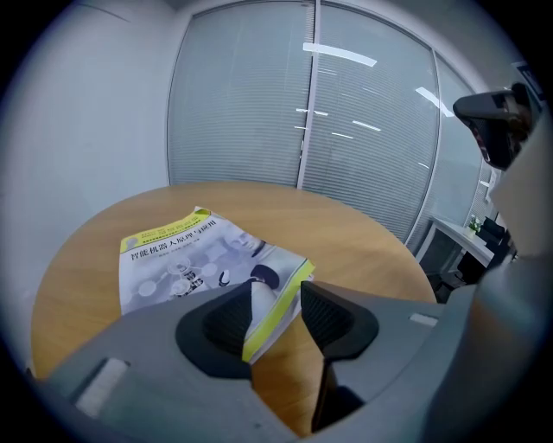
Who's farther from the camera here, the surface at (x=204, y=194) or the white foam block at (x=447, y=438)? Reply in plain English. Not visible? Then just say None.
None

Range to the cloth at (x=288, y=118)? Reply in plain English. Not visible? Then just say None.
None

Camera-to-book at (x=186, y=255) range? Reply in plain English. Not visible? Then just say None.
Roughly 162 mm from the viewpoint.

